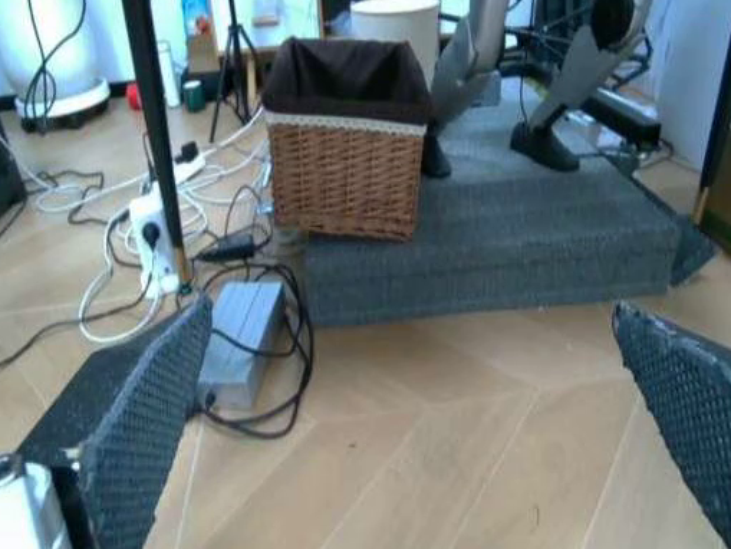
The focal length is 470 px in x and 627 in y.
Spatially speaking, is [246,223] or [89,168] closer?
[246,223]

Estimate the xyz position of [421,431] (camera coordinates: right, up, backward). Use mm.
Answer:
(94, -197, -772)

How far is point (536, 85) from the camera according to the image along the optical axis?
1816 mm

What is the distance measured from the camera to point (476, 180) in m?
1.172

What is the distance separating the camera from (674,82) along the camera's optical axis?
152.0cm

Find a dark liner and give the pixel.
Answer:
(345,97)

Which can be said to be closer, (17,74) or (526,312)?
(526,312)

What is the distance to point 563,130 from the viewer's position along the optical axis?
1.376m

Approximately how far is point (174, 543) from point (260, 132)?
1455mm

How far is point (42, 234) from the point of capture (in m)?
1.373

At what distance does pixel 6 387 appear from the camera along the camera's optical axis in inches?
35.74

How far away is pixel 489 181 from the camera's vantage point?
3.807 ft

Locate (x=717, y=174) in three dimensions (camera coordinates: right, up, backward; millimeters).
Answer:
(832, 176, -1099)

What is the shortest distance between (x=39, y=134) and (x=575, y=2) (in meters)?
2.442

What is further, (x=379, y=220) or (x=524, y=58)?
(x=524, y=58)

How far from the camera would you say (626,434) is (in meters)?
0.743

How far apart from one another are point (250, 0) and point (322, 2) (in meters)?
0.319

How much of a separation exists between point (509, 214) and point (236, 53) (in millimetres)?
1404
